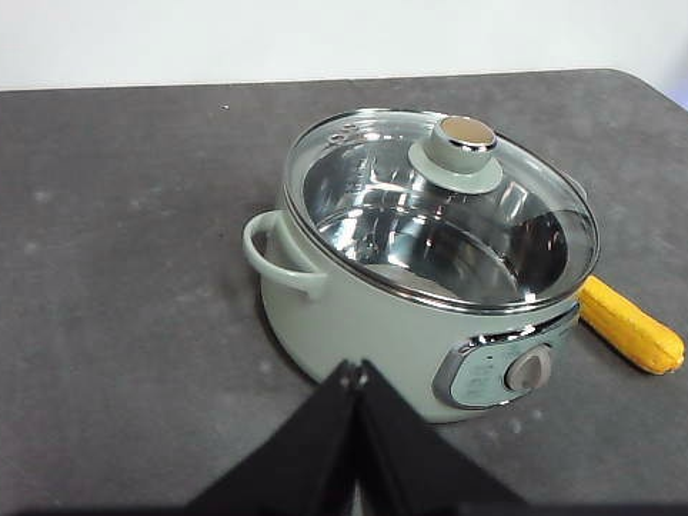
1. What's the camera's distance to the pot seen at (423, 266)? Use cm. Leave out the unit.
59.4
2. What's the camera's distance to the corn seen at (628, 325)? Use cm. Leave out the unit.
56.9
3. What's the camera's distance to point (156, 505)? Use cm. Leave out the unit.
41.1
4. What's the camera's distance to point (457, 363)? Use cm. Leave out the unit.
41.8
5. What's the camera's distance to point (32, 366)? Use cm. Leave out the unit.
46.8
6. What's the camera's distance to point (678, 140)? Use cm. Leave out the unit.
96.4
